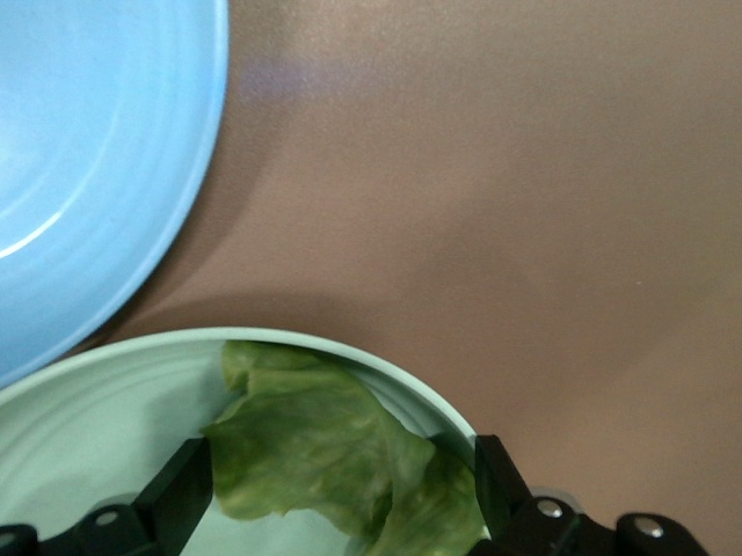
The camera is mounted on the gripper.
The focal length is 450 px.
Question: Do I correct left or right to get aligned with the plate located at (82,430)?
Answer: left

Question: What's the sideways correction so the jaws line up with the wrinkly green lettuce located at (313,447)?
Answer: left: 0.8cm

